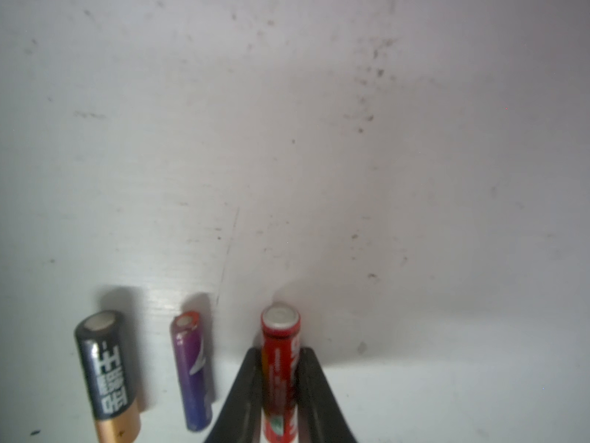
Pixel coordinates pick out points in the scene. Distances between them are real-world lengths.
### What's the spatial distance between the spot at pixel (302, 114) and the spot at pixel (238, 130)? Reply in plain English.
A straight line from the spot at pixel (302, 114) to the spot at pixel (238, 130) would be 20 millimetres long.

### 67 millimetres — is the spot at pixel (253, 277) closer than that to the camera? True or false?
False.

### Based on this photo, what's the distance between the spot at pixel (237, 73) and the spot at pixel (449, 255)? Reply in plain English.
The 3D distance between the spot at pixel (237, 73) and the spot at pixel (449, 255) comes to 89 millimetres.

### I need to know which of the spot at pixel (449, 255) and the spot at pixel (233, 421) is farther from the camera. Reply in plain English.
Between the spot at pixel (233, 421) and the spot at pixel (449, 255), the one that lies farther from the camera is the spot at pixel (449, 255).

### camera to the spot at pixel (302, 114) distance pls
Reply in plain English.
In this image, the depth of the spot at pixel (302, 114) is roughly 73 millimetres.

### How far away from the viewer does the spot at pixel (237, 73) sit? Reply in plain English.
The camera sees the spot at pixel (237, 73) at a depth of 68 millimetres.

